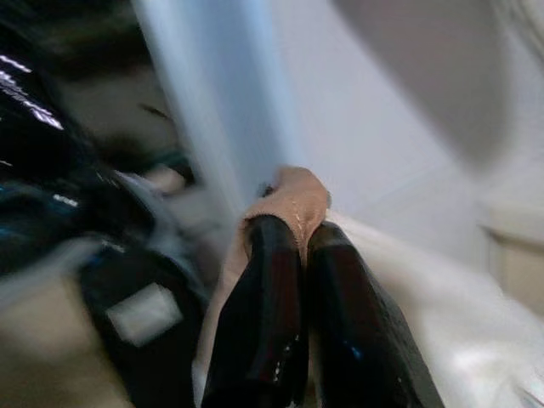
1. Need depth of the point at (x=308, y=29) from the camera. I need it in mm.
Its depth is about 220mm.
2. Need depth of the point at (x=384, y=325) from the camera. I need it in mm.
Its depth is about 60mm.
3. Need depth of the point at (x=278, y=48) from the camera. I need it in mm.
Its depth is about 215mm.
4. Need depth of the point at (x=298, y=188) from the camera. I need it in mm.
Its depth is about 102mm.
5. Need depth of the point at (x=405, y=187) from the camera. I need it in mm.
Its depth is about 289mm.
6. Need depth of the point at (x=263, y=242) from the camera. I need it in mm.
Its depth is about 76mm.
